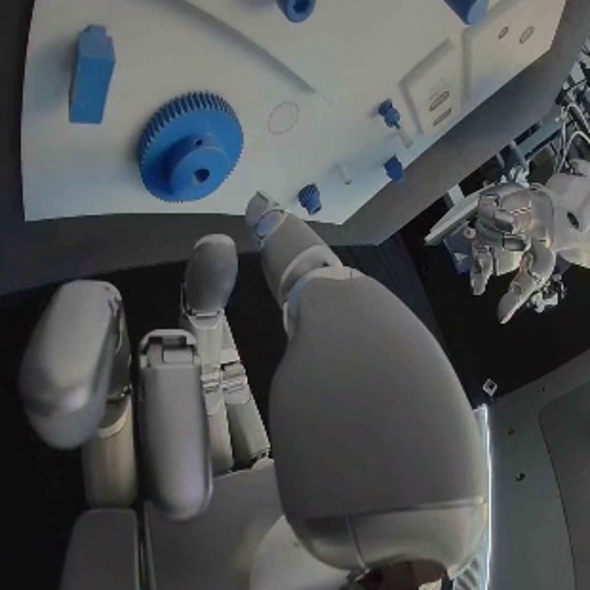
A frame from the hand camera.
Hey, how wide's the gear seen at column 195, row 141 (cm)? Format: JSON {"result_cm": 5.6}
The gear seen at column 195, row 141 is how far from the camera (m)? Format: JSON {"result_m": 0.111}
